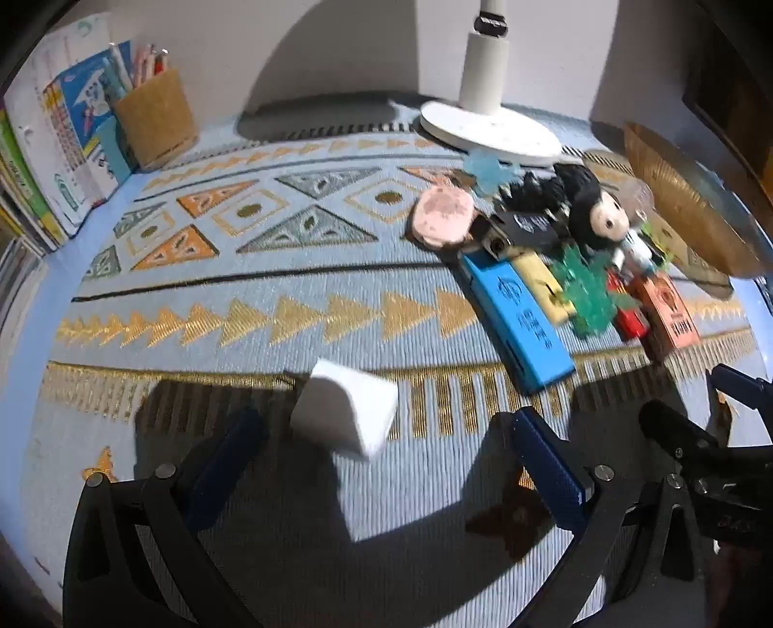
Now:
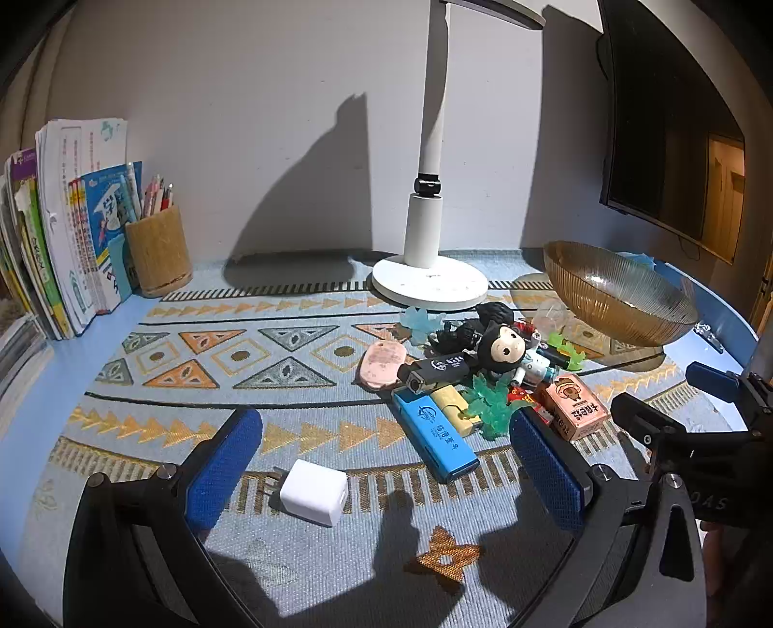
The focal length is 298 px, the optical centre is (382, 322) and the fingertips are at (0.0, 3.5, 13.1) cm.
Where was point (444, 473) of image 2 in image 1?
[532, 383]
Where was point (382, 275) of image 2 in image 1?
[435, 115]
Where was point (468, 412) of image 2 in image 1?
[561, 295]
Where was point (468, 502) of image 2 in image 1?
[555, 428]
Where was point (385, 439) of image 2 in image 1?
[449, 322]
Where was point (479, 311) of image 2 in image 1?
[559, 171]
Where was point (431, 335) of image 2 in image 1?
[502, 188]
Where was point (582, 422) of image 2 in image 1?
[680, 341]
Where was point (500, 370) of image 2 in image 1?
[595, 246]
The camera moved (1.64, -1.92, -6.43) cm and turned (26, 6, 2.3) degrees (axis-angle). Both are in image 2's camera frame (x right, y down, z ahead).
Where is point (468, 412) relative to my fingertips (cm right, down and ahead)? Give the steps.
In image 1: (561, 295)
Lens distortion: too large to triangulate
Depth by eye ≈ 19.2 cm
Right of the camera ≈ 5.9 cm
Down from the camera ≈ 6.2 cm
Offset = (right, down, depth) - fingertips = (5.9, 6.2, 19.2) - (0.0, 3.5, 13.1) = (5.9, 2.7, 6.1) cm
Is that point where the fingertips would close? no
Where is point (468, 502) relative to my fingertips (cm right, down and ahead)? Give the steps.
In image 1: (555, 428)
Lens distortion: too large to triangulate
Depth by eye ≈ 14.8 cm
Right of the camera ≈ 5.1 cm
Down from the camera ≈ 10.7 cm
Offset = (right, down, depth) - fingertips = (5.1, 10.7, 14.8) - (0.0, 3.5, 13.1) = (5.1, 7.2, 1.7) cm
Is that point where the fingertips would close? no
